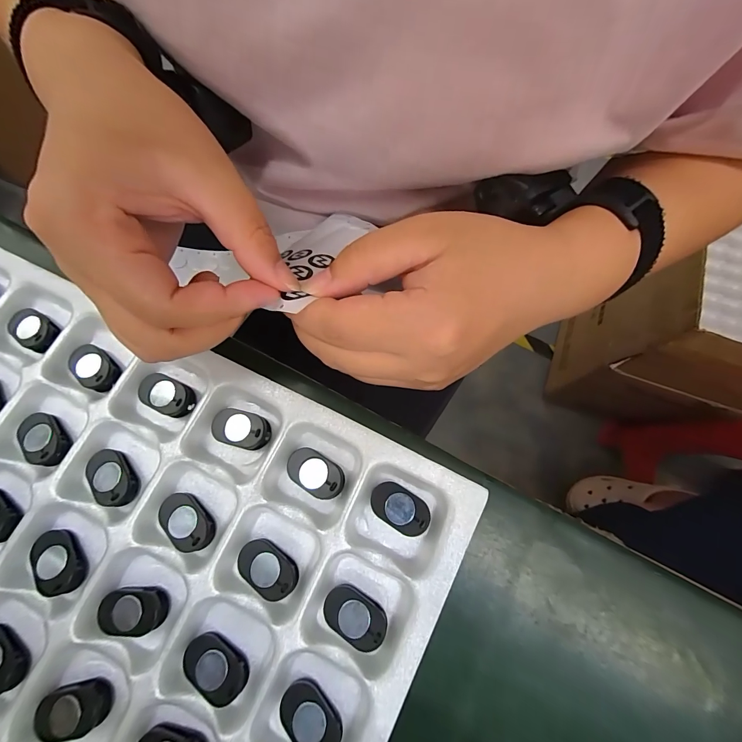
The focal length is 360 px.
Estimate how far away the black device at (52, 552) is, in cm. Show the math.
Edge pixels: (58, 529), (58, 595)
Physical size ≈ 3.0 cm
Size in pixels = 595 - 529 = 66 px
Depth = focal length * physical size / size in pixels = 360 * 3.0 / 66 = 16.4 cm
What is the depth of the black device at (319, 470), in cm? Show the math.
Edge pixels: (289, 456), (341, 491)
Physical size ≈ 3.0 cm
Size in pixels = sqrt((341 - 289)^2 + (491 - 456)^2) = 63 px
Depth = focal length * physical size / size in pixels = 360 * 3.0 / 63 = 17.1 cm
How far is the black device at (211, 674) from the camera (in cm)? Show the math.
Edge pixels: (189, 643), (239, 693)
Physical size ≈ 3.0 cm
Size in pixels = sqrt((239 - 189)^2 + (693 - 643)^2) = 71 px
Depth = focal length * physical size / size in pixels = 360 * 3.0 / 71 = 15.2 cm
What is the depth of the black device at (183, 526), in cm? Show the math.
Edge pixels: (168, 496), (204, 548)
Physical size ≈ 2.9 cm
Size in pixels = sqrt((204 - 168)^2 + (548 - 496)^2) = 63 px
Depth = focal length * physical size / size in pixels = 360 * 2.9 / 63 = 16.6 cm
